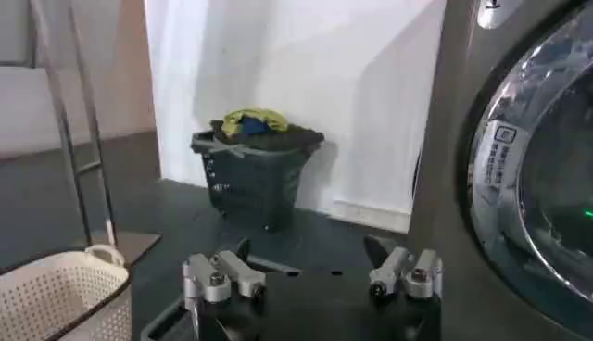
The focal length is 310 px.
Find the distance between the white woven basket at pixel x=56, y=297 and the dryer door at pixel x=519, y=185.

They're about 36.2 in apart.

Could you check which is nearer to the camera, the dryer door at pixel x=519, y=185 or point x=418, y=203?

The dryer door at pixel x=519, y=185 is the nearer one.

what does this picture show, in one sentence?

a robot's view of a laundry area with a full dark basket of clothes, a light-coloured basket and a front-loading machine with a round door.

Is the white woven basket at pixel x=56, y=297 more than 50 in from where the picture was taken? Answer yes or no.

no

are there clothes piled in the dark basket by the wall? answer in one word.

yes

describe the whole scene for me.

a dark basket heaped with clothes, including a yellow-green piece and a blue one, sits on a dark floor against a white wall. on the right is a big grey machine with a round glass door, and at the lower left is a cream basket with small holes near a metal frame. parts of a robot gripper show at the bottom of the view.

